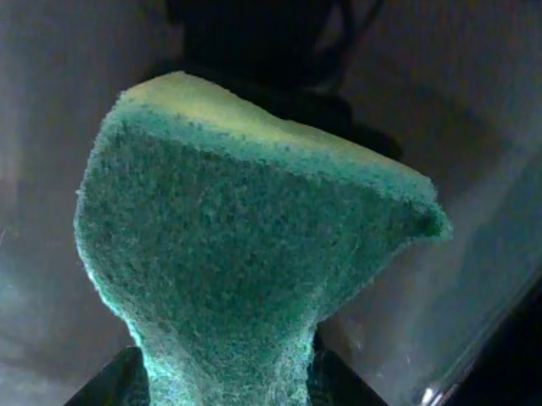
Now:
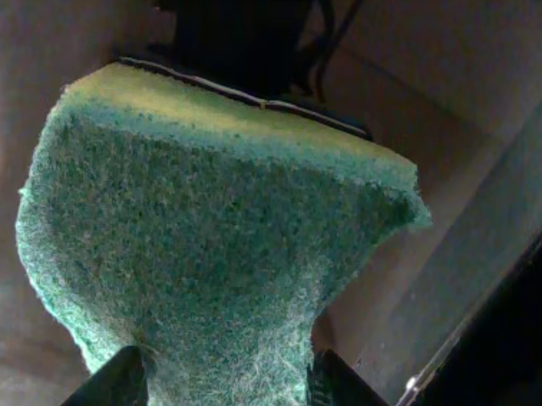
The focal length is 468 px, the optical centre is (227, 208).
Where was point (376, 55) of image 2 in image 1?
[399, 61]
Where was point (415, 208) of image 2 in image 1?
[439, 222]
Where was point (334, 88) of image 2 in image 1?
[356, 94]
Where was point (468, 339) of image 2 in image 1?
[487, 348]
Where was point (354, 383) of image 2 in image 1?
on the gripper
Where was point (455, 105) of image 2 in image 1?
[478, 112]
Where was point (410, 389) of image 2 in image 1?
[428, 398]
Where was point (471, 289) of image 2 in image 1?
[491, 297]
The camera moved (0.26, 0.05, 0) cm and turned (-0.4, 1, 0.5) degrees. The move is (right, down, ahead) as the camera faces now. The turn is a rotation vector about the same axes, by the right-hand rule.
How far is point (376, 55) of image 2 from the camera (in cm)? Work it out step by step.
Same point in image 1: (399, 61)
Lens distortion: small
Corrected for the turn = (399, 61) rotated by (0.4, -1, -0.5) degrees = (389, 57)
Shift in x = 389 − 376 = 13 px
Pixels from centre = 389 − 227 = 162 px
Depth = (focal length × move right − pixels from centre × move ahead) ÷ shift = (468 × 0.26 − 162 × 0) ÷ 13 = (121.68 − 0) ÷ 13 = 121.68 ÷ 13 = 9.4 cm
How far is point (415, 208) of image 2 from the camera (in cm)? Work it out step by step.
Same point in image 1: (439, 222)
Lens distortion: small
Corrected for the turn = (439, 222) rotated by (0.4, -1, -0.5) degrees = (429, 217)
Shift in x = 429 − 415 = 14 px
Pixels from centre = 429 − 227 = 202 px
Depth = (focal length × move right − pixels from centre × move ahead) ÷ shift = (468 × 0.26 − 202 × 0) ÷ 14 = (121.68 − 0) ÷ 14 = 121.68 ÷ 14 = 8.7 cm
